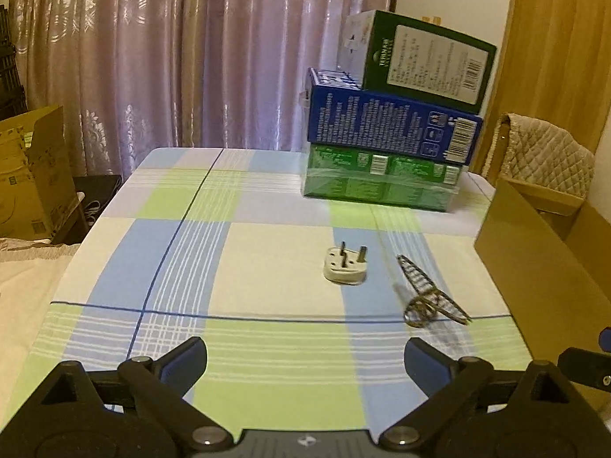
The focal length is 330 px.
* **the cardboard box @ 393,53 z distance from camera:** 38.4 cm
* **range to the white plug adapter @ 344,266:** 38.1 cm
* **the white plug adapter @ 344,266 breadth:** 5.1 cm
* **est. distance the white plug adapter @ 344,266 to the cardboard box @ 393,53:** 30.7 cm
